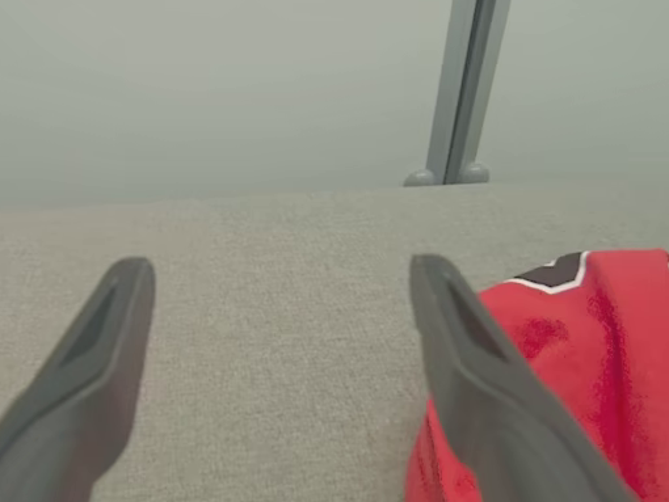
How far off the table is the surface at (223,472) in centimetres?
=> 0.0 cm.
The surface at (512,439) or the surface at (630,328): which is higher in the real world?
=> The surface at (512,439).
